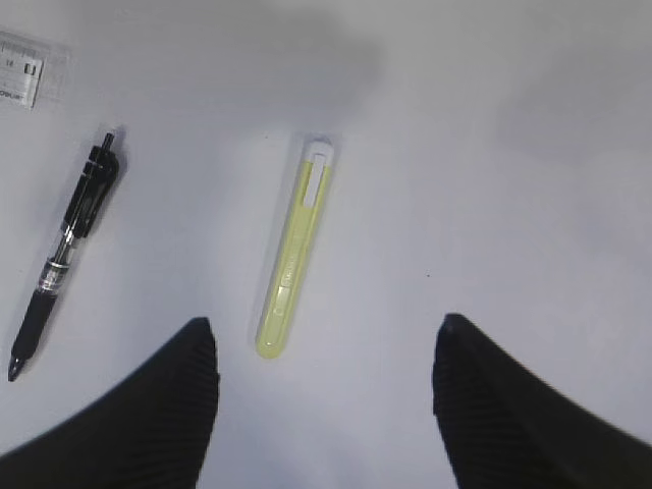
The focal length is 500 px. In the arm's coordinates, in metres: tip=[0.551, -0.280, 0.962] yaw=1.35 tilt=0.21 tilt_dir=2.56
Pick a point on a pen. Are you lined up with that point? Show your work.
Pen: at (100, 168)
Going straight down, the gripper lands at: (296, 204)
Error right in the image ≈ -0.102 m
Error up in the image ≈ 0.020 m
Image right, in the arm's axes = (cos(yaw), sin(yaw)) = (cos(1.35), sin(1.35)) = (0.219, 0.976)
Image up, in the arm's axes = (-sin(yaw), cos(yaw)) = (-0.976, 0.219)
Move = error right × image right + error up × image up = -0.102 × (0.219, 0.976) + 0.020 × (-0.976, 0.219) = (-0.042, -0.095) m
Goal = tip + move = (0.551, -0.280) + (-0.042, -0.095) = (0.509, -0.375) m
Length of the move = √((-0.042)² + (-0.095)²) = 0.104 m
Lined up (within 0.02 m)? 0.104 ≥ 0.02, so no
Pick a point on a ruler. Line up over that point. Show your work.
Ruler: at (21, 61)
Going straight down, the gripper lands at: (296, 204)
Error right in the image ≈ -0.136 m
Error up in the image ≈ 0.074 m
Image right, in the arm's axes = (cos(yaw), sin(yaw)) = (cos(1.35), sin(1.35)) = (0.219, 0.976)
Image up, in the arm's axes = (-sin(yaw), cos(yaw)) = (-0.976, 0.219)
Move = error right × image right + error up × image up = -0.136 × (0.219, 0.976) + 0.074 × (-0.976, 0.219) = (-0.102, -0.117) m
Goal = tip + move = (0.551, -0.280) + (-0.102, -0.117) = (0.449, -0.397) m
Length of the move = √((-0.102)² + (-0.117)²) = 0.155 m
Lined up already (within 0.02 m)? 0.155 ≥ 0.02, so no
